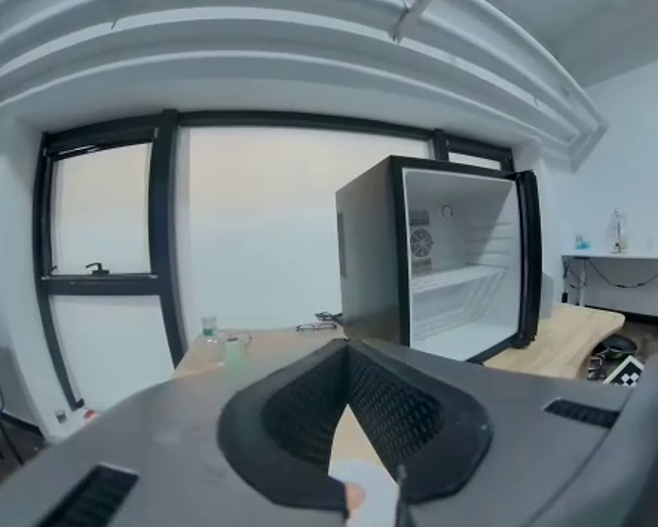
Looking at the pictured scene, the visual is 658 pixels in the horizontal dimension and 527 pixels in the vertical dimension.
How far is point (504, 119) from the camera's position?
114.9 cm

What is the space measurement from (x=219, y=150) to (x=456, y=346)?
4.316 feet

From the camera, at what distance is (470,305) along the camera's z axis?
0.657 m

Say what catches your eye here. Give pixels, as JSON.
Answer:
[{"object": "open fridge", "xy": [434, 273]}, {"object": "table", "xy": [577, 337]}]

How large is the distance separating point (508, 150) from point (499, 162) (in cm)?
18.5

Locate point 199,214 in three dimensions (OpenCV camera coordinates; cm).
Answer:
(-66.5, -23.6, 105.3)

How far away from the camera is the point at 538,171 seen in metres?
1.322

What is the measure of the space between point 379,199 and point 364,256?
0.144 meters

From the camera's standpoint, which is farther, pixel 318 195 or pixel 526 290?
pixel 318 195

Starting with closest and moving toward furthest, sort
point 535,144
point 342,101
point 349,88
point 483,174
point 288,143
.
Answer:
point 483,174
point 349,88
point 342,101
point 288,143
point 535,144

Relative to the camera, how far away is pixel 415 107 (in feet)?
3.353

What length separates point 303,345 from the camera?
2.342 ft

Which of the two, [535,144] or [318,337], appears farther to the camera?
[535,144]

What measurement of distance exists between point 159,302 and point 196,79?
41.34 inches

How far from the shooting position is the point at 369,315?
1.695ft

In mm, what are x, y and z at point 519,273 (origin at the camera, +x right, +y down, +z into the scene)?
(500, 42, 487)

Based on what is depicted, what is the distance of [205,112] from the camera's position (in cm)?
94.6

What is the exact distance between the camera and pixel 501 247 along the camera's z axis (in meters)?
0.528
